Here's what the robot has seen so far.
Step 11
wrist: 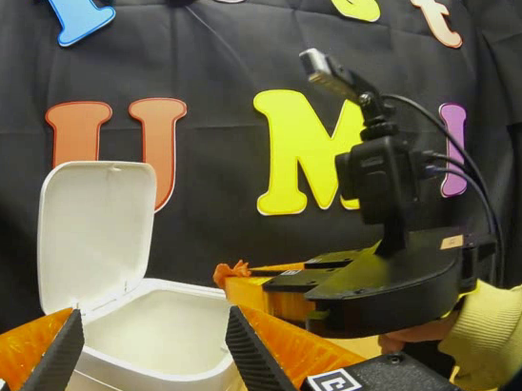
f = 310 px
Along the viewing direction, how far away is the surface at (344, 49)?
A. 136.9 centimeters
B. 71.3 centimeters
B.
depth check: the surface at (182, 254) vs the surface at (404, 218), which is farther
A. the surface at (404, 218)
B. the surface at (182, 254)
B.
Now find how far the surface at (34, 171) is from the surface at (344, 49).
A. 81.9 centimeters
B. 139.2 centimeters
A.
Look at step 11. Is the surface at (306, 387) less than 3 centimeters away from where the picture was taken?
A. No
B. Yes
A.
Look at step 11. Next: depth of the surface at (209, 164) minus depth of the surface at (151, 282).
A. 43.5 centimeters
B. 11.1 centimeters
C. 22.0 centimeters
C.
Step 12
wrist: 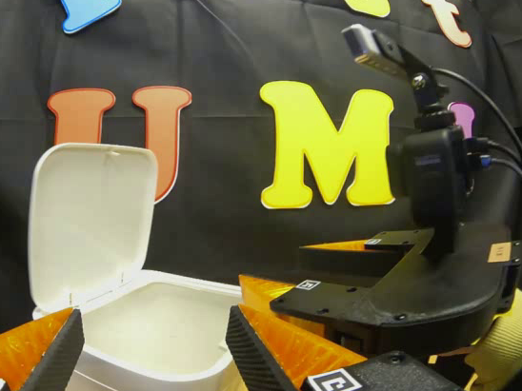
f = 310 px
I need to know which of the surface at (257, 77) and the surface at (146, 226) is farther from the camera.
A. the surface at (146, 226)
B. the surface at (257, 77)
B.
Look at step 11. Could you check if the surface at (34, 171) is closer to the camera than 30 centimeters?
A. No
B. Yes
A.
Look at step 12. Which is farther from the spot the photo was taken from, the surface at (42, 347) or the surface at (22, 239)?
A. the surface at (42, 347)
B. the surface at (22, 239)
B.
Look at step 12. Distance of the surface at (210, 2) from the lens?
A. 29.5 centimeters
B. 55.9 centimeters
B.
